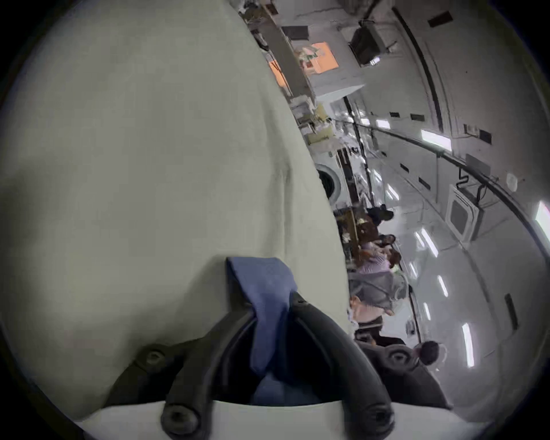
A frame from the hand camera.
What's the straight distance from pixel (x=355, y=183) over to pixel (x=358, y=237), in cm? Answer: About 63 cm.
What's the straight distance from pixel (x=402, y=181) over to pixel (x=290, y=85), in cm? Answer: About 828 cm.
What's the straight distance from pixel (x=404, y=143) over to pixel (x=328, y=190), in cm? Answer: About 786 cm.
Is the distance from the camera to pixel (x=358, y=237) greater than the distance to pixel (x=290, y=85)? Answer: Yes.
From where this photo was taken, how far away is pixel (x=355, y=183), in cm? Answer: About 135 cm.
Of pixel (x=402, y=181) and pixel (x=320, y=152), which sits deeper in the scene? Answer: Pixel (x=402, y=181).
